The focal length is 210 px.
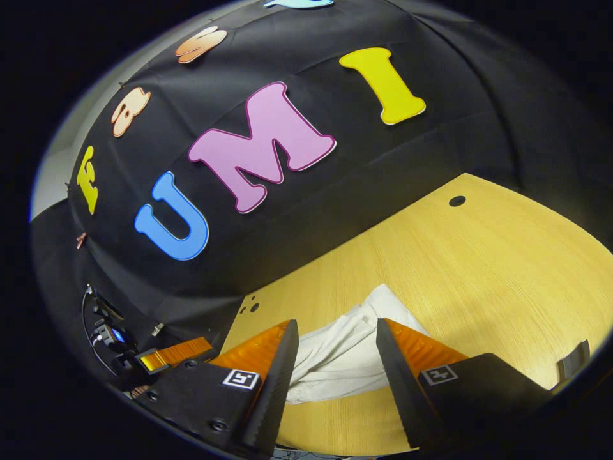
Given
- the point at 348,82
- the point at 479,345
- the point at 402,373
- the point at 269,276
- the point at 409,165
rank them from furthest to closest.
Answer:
the point at 269,276 → the point at 409,165 → the point at 348,82 → the point at 479,345 → the point at 402,373

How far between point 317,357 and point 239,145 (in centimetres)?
63.4

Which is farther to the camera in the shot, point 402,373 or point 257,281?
point 257,281

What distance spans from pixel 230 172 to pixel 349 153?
35.7 cm

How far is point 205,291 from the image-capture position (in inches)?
32.52

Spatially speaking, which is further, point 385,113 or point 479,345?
point 385,113

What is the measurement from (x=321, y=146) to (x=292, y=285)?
555 millimetres

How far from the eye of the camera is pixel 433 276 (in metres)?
0.36

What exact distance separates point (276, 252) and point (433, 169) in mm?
651

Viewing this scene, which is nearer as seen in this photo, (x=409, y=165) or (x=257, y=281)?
(x=409, y=165)

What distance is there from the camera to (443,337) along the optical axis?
0.24 metres

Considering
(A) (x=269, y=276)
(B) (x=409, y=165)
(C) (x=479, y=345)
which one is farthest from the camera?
(A) (x=269, y=276)

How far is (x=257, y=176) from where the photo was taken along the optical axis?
0.57 m

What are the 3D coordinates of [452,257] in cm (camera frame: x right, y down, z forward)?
(32.0, 6.9, 36.5)

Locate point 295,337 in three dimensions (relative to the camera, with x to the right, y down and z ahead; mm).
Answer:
(-10, 87, 128)

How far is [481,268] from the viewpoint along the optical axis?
284 millimetres

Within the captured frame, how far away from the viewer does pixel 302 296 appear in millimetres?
638

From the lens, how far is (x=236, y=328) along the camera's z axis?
29.71 inches

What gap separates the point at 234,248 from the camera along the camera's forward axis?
0.72m

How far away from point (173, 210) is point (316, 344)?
654 millimetres

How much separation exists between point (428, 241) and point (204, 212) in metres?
0.69

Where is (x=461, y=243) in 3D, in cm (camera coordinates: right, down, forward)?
(35.6, 3.2, 37.5)

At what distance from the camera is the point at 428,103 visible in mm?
438
